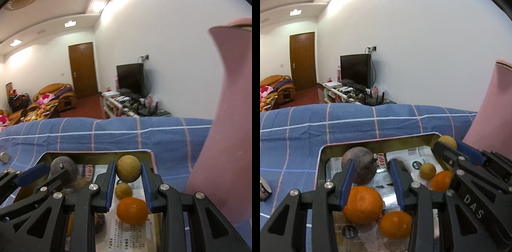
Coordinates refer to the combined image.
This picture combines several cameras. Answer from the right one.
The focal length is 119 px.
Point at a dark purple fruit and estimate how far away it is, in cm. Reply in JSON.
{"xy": [359, 167], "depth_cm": 13.9}
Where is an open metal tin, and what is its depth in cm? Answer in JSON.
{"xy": [376, 141], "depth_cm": 17.6}
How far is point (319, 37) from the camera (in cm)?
257.6
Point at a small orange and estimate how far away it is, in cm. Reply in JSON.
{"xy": [441, 180], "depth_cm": 13.4}
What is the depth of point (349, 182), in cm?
8.7
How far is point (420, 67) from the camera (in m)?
0.915
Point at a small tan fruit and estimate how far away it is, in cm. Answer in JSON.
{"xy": [428, 170], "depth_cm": 15.9}
